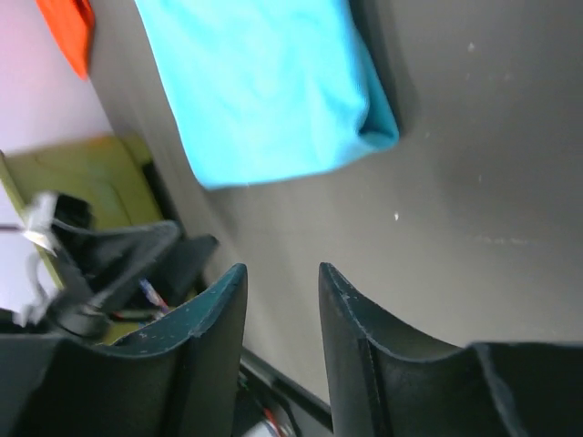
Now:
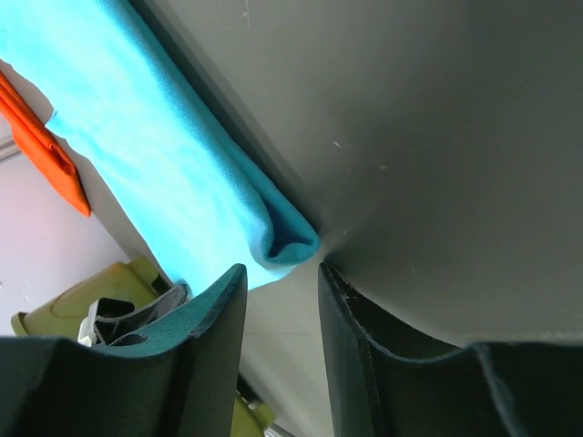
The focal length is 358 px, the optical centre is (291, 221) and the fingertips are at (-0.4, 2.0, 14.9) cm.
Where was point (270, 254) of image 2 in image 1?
[361, 131]
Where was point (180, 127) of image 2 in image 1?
out of view
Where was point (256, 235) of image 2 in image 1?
[350, 112]
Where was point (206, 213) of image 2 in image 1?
[280, 85]
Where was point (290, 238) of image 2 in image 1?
[376, 126]
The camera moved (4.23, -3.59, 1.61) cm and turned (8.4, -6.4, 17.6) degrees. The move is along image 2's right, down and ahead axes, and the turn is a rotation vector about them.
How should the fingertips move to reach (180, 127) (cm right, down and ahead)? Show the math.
In image 1: out of view, so can't triangulate
Estimated depth ≈ 13.5 cm
Right of the camera = (x - centre x) × depth / focal length = (180 - 291) × 13.5 / 358 = -4.2 cm
Down from the camera = (y - centre y) × depth / focal length = (127 - 221) × 13.5 / 358 = -3.5 cm
Offset = (right, down, depth) - fingertips = (-4.2, -3.5, 13.5) - (-0.4, 2.0, 14.9) = (-3.8, -5.5, -1.4) cm
Between the fingers? no
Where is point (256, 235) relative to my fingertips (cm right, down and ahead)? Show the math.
In image 1: (350, 112)
Lens distortion: small
Without the rotation = (350, 112) rotated by (-8.4, 6.4, -17.6) degrees = (361, 147)
Disparity in x = 361 - 256 = 105 px
Pixels from centre = 361 - 291 = 70 px
Depth = (focal length × move right - pixels from centre × move ahead) / disparity = (358 × 4.23 - 70 × 1.61) / 105 = (1514.34 - 112.7) / 105 = 1401.64 / 105 = 13.3 cm
Right of the camera = (x - centre x) × depth / focal length = (256 - 291) × 13.3 / 358 = -1.3 cm
Down from the camera = (y - centre y) × depth / focal length = (235 - 221) × 13.3 / 358 = 0.5 cm
Offset = (right, down, depth) - fingertips = (-1.3, 0.5, 13.3) - (-0.4, 2.0, 14.9) = (-0.9, -1.5, -1.6) cm
Between the fingers? no
